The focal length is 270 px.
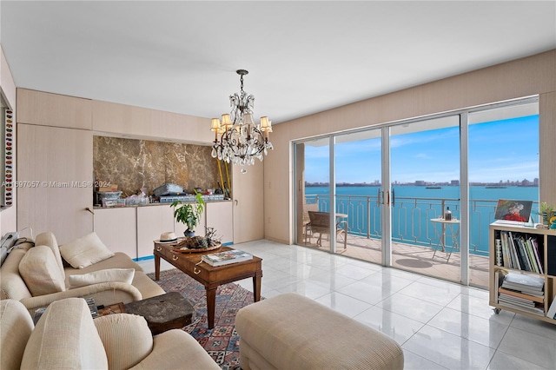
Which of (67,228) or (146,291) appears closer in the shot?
(146,291)

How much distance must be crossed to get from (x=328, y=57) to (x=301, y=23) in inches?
27.8

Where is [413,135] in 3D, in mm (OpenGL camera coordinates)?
(2034, 734, -4102)

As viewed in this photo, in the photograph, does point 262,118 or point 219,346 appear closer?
point 219,346

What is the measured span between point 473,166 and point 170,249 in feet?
12.7

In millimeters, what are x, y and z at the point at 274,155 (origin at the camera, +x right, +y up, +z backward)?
(-88, 657, -6188)

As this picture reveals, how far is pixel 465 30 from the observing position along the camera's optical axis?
7.84ft

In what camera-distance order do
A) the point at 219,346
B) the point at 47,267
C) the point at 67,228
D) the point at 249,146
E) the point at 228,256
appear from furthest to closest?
the point at 67,228
the point at 249,146
the point at 228,256
the point at 219,346
the point at 47,267

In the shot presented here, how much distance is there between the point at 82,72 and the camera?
3.23 metres

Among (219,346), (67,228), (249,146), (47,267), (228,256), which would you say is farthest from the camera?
(67,228)

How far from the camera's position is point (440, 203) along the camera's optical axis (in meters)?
4.06

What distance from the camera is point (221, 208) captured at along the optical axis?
5773 mm

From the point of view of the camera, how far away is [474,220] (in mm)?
3863

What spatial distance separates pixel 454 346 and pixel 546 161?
6.89 feet

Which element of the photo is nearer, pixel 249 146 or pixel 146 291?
pixel 146 291

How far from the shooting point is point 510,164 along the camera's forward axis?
3.27 meters

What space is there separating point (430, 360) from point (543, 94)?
9.34 feet

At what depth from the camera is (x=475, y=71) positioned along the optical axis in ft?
10.7

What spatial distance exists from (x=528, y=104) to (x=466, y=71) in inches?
29.2

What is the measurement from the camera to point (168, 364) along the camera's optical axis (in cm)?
130

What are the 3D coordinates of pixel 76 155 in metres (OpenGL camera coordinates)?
(-3.04, 0.45, -4.14)

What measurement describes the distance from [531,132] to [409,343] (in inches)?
109

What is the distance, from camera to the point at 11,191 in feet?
11.1
